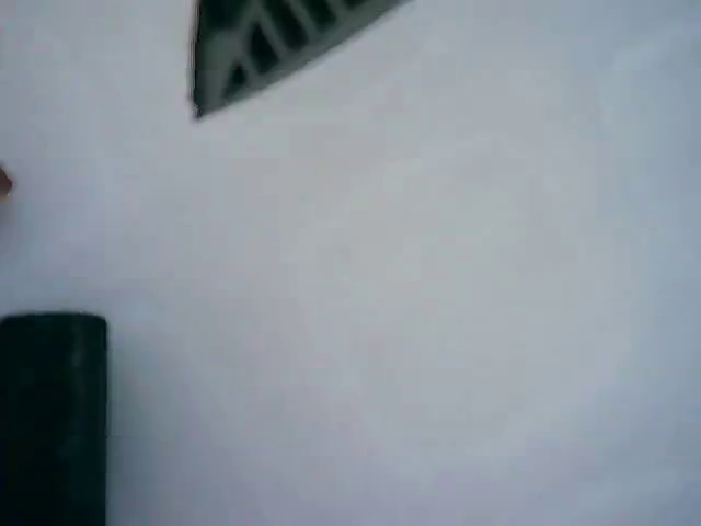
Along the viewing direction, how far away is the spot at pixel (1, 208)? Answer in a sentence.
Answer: The spot at pixel (1, 208) is at a depth of 7.6 in.
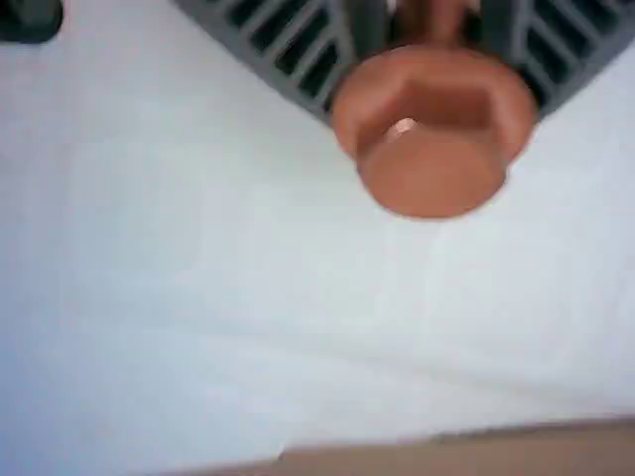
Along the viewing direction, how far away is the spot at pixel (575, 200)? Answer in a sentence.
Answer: The spot at pixel (575, 200) is at a depth of 13.8 in.
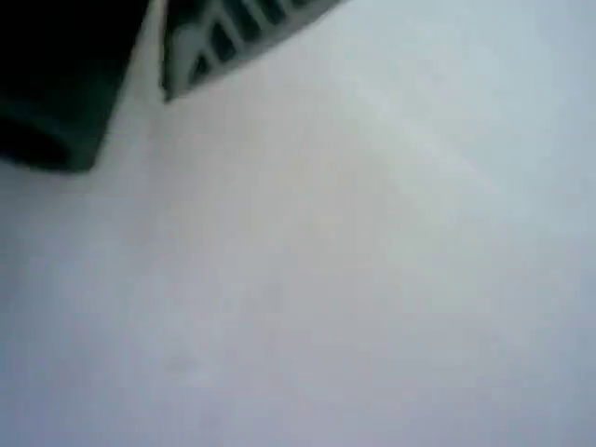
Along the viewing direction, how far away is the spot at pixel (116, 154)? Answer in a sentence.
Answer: The spot at pixel (116, 154) is at a depth of 5.7 in.
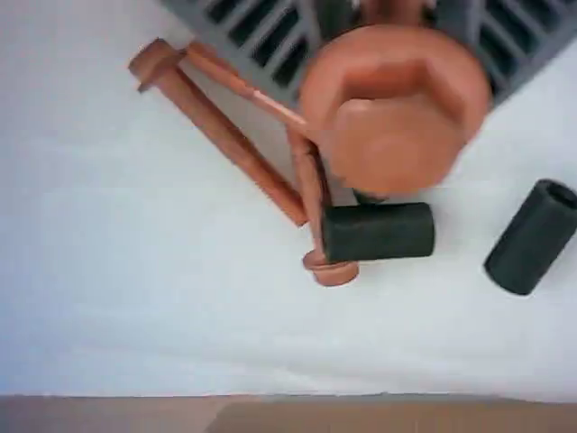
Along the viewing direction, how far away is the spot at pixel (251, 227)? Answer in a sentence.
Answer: The spot at pixel (251, 227) is at a depth of 8.0 in.
